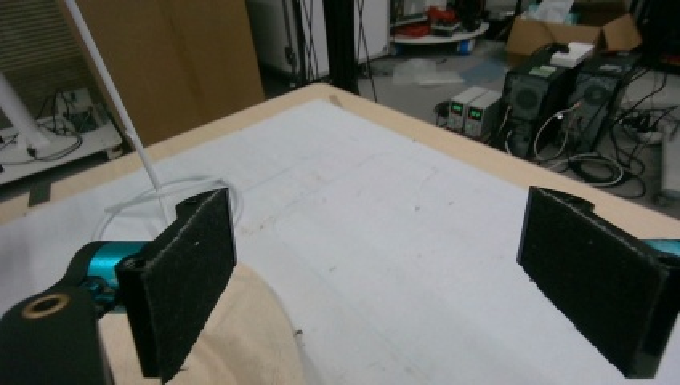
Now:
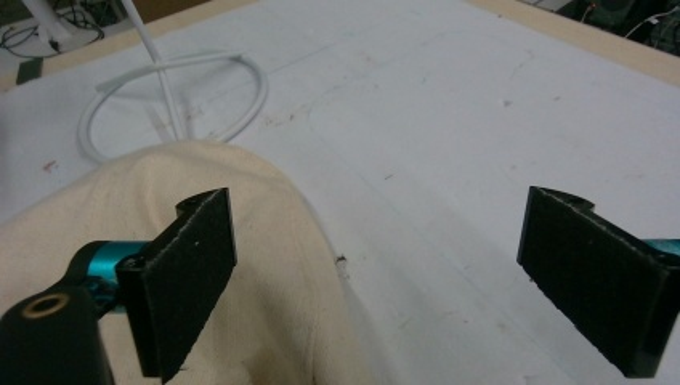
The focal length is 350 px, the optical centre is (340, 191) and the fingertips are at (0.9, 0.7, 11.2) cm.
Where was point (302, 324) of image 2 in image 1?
[269, 370]
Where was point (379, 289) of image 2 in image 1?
[325, 352]
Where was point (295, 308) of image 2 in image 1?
[264, 361]
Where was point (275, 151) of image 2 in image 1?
[249, 254]
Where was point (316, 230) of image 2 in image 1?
[280, 312]
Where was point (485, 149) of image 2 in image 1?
[400, 244]
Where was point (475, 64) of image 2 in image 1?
[395, 179]
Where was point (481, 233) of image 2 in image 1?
[397, 304]
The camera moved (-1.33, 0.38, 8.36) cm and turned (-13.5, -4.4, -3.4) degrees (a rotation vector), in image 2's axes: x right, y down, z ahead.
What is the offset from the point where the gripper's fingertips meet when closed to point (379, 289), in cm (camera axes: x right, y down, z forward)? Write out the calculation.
In image 1: (325, 352)
Lens distortion: small
Corrected for the turn = (325, 352) rotated by (13.5, 4.4, 3.4) degrees = (346, 260)
Shift in x = 346 - 379 = -33 px
Pixels from centre = 346 - 340 = 6 px
Depth = (focal length × move right - pixels from centre × move ahead) / shift = (350 × (-1.33) - 6 × 8.36) / (-33) = (-465.5 - 50.16) / (-33) = -515.66 / (-33) = 15.6 cm
Right of the camera = (x - centre x) × depth / focal length = (379 - 340) × 15.6 / 350 = 1.7 cm
Down from the camera = (y - centre y) × depth / focal length = (289 - 191) × 15.6 / 350 = 4.4 cm
Offset = (right, down, depth) - fingertips = (1.7, 4.4, 15.6) - (0.9, 0.7, 11.2) = (0.8, 3.7, 4.4) cm
Would the fingertips close on that exact spot? no
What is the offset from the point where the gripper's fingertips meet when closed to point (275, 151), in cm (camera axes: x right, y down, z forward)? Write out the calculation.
In image 1: (249, 254)
Lens distortion: small
Corrected for the turn = (249, 254) rotated by (13.5, 4.4, 3.4) degrees = (277, 166)
Shift in y = 166 - 151 = 15 px
Pixels from centre = 166 - 191 = -25 px
Depth = (focal length × move down - pixels from centre × move ahead) / shift = (350 × 0.38 - (-25) × 8.36) / 15 = (133 - (-209)) / 15 = 342 / 15 = 22.8 cm
Right of the camera = (x - centre x) × depth / focal length = (275 - 340) × 22.8 / 350 = -4.2 cm
Down from the camera = (y - centre y) × depth / focal length = (151 - 191) × 22.8 / 350 = -2.6 cm
Offset = (right, down, depth) - fingertips = (-4.2, -2.6, 22.8) - (0.9, 0.7, 11.2) = (-5.1, -3.3, 11.6) cm
Would the fingertips close on that exact spot? no
